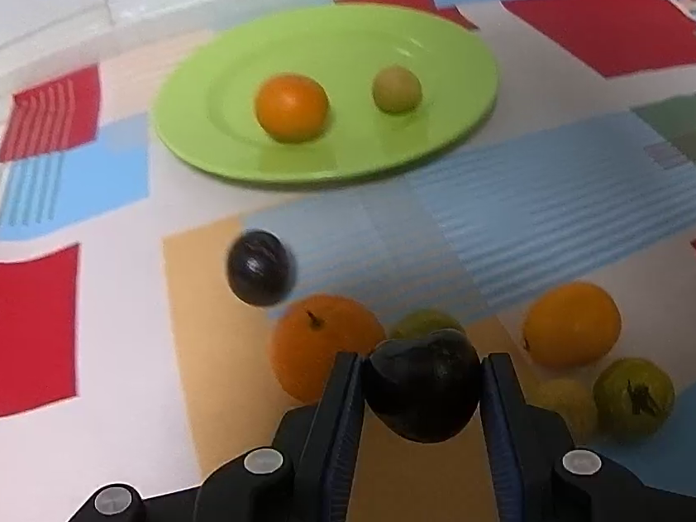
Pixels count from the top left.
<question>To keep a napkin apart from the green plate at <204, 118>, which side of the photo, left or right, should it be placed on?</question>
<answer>Right</answer>
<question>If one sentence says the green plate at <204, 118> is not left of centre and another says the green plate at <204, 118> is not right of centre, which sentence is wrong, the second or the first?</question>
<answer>The first</answer>
